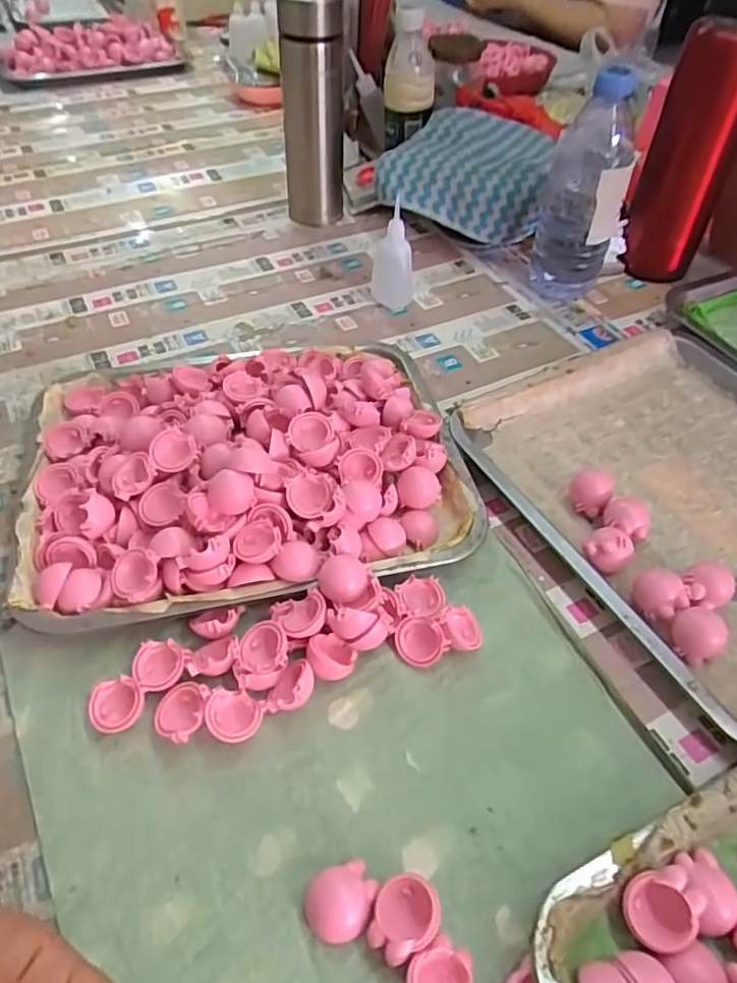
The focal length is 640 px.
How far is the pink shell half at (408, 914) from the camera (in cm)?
28.5
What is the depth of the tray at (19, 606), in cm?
45.4
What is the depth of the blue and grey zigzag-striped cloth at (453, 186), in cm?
70.5
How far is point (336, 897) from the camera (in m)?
0.29
